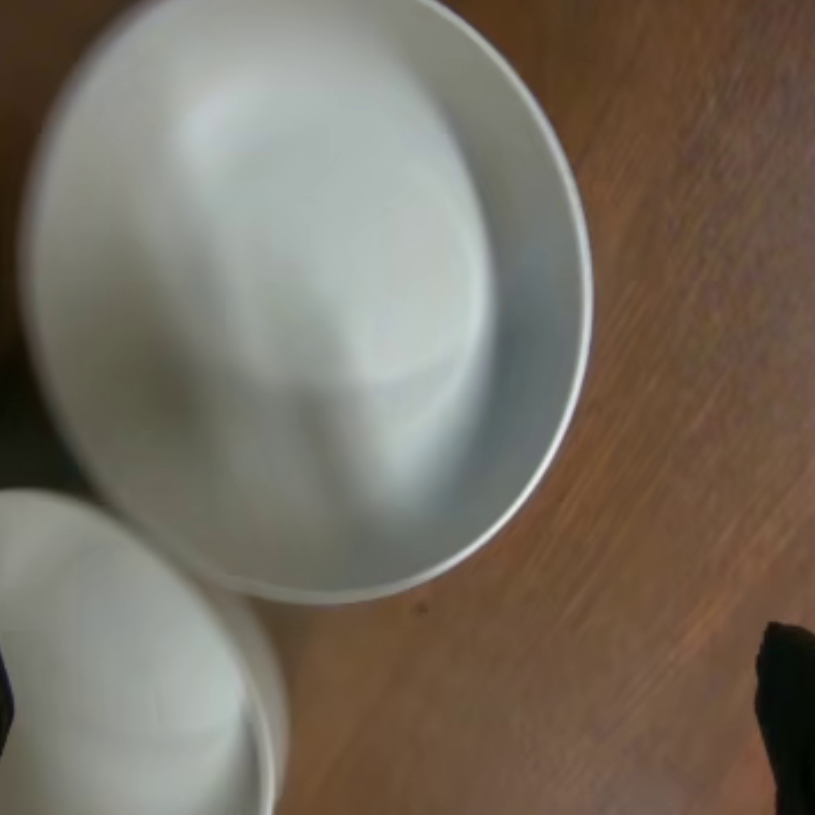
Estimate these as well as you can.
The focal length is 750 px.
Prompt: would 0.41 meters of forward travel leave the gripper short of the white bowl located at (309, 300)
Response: No

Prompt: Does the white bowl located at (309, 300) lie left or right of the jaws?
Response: Left

